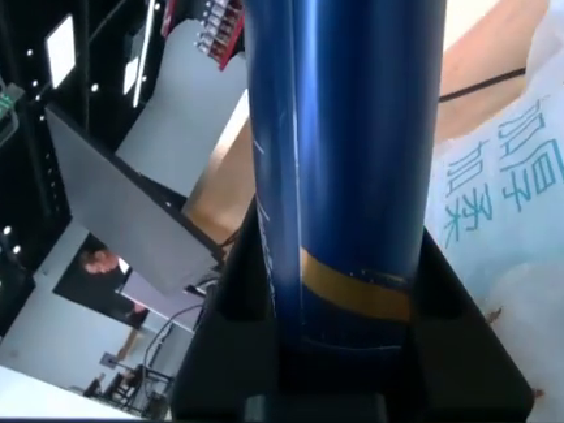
Question: Work out whether the spot at pixel <85, 155> or the spot at pixel <227, 173> is the more distant one. Use a full sentence.
Answer: Of the pair the spot at pixel <85, 155> and the spot at pixel <227, 173>, the one farther out is the spot at pixel <227, 173>.

Question: How long would a straight line from the spot at pixel <85, 155> to the spot at pixel <493, 94> be? No need to be exact. Use a full sentence.
Answer: The estimated distance from the spot at pixel <493, 94> to the spot at pixel <85, 155> is 49 cm.

Question: Which has the larger depth value, the spot at pixel <463, 93> or the spot at pixel <102, 159>? Use a full sentence.
Answer: Between the spot at pixel <463, 93> and the spot at pixel <102, 159>, the greater distance from the camera belongs to the spot at pixel <102, 159>.

